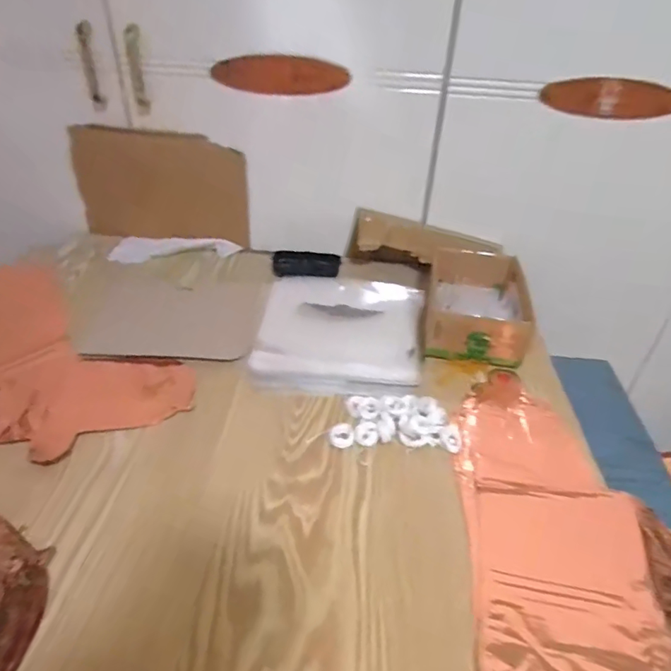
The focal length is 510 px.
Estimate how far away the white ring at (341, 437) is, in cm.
53.7
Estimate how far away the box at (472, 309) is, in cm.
70.2
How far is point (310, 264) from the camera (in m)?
0.790
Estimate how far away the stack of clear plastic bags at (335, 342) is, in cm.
69.8
